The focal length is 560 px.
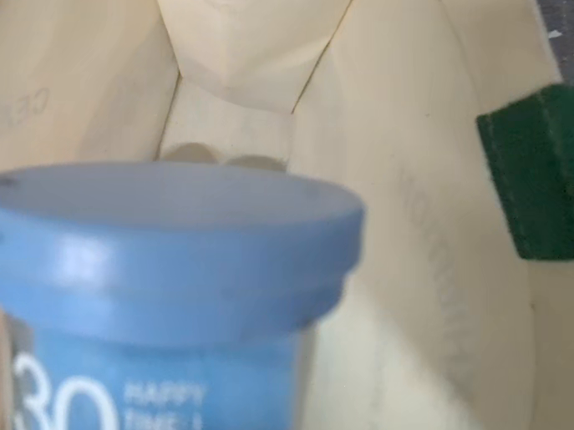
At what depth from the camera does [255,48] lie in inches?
8.60

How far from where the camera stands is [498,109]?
147mm

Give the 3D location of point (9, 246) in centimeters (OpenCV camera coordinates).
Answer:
(-3.0, 0.3, 5.6)

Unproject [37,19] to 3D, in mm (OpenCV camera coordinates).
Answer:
(-81, -59, 169)

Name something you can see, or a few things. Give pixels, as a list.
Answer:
- blue hourglass [163, 335]

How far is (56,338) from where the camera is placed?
0.058 metres

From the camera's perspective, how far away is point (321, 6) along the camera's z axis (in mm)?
194

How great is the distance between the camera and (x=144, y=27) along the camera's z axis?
0.217 metres

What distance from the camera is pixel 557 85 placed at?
137 millimetres

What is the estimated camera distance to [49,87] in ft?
0.609

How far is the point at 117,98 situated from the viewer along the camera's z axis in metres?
0.222
